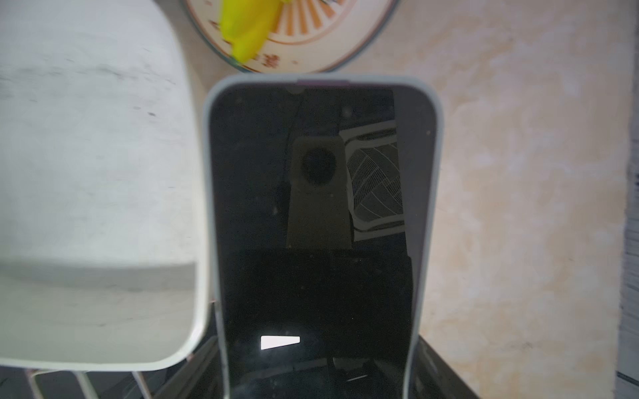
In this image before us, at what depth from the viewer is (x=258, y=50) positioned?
0.204 metres

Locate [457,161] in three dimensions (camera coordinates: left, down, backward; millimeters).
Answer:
(-137, -42, -216)

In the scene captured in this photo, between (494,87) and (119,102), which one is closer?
(494,87)

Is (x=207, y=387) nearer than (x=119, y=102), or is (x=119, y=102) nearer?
(x=207, y=387)

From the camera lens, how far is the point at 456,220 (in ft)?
0.745

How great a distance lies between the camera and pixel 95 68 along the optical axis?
222mm

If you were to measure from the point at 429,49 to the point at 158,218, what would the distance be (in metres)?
0.315

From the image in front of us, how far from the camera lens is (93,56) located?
214 millimetres

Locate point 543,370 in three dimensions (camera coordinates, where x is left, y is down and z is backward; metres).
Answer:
(-0.256, 0.169, -0.250)

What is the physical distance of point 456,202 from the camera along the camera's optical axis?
0.223 meters

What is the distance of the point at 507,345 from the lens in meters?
0.248

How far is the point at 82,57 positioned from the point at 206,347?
11.52 inches

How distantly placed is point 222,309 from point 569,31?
32.2 cm

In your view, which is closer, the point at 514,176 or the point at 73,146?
the point at 514,176

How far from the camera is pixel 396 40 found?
7.86 inches

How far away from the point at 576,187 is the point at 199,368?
324mm

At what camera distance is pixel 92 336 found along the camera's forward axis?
0.225m
